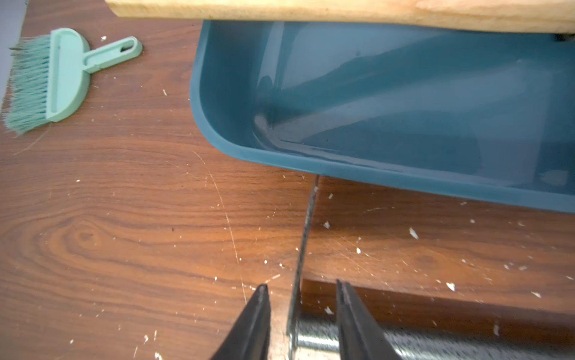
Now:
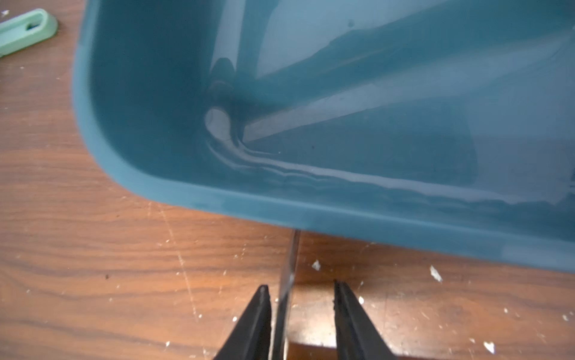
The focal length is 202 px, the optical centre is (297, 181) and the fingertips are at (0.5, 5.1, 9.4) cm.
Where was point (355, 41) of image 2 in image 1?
[360, 65]
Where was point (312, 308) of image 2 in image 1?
[322, 255]
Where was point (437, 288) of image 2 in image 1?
[414, 243]
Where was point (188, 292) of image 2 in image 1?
[232, 242]
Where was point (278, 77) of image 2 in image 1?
[302, 89]
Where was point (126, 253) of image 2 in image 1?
[187, 213]
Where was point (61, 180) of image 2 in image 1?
[141, 159]
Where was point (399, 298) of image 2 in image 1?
[386, 250]
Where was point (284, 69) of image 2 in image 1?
[305, 83]
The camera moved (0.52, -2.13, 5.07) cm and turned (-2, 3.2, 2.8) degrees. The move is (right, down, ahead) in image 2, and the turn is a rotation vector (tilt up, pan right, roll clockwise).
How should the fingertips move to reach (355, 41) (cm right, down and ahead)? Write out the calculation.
Same point in image 1: (360, 65)
Lens distortion: small, but non-square pixels can throw off triangulation
Estimated depth: about 13.7 cm
Right of the camera: about 3.9 cm
Down from the camera: about -8.9 cm
Offset = (right, down, depth) - fingertips = (3.9, -8.9, 13.7) - (0.5, 5.1, 9.4) = (3.4, -14.0, 4.3) cm
Would the fingertips close on that exact spot? no
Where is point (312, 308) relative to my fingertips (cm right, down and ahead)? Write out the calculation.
Same point in image 1: (322, 255)
Lens distortion: small
Corrected for the turn = (322, 255) rotated by (2, -3.2, -2.8) degrees = (314, 246)
Shift in y = 246 - 308 = -62 px
Pixels from centre = 246 - 181 = 65 px
Depth = (focal length * move down - pixels from centre * move ahead) / shift = (202 * (-2.13) - 65 * 5.07) / (-62) = (-430.26 - 329.55) / (-62) = -759.81 / (-62) = 12.3 cm
Right of the camera: about 0.9 cm
Down from the camera: about 7.2 cm
Offset = (right, down, depth) - fingertips = (0.9, 7.2, 12.3) - (0.5, 5.1, 9.4) = (0.4, 2.1, 2.9) cm
Would the fingertips close on that exact spot? no
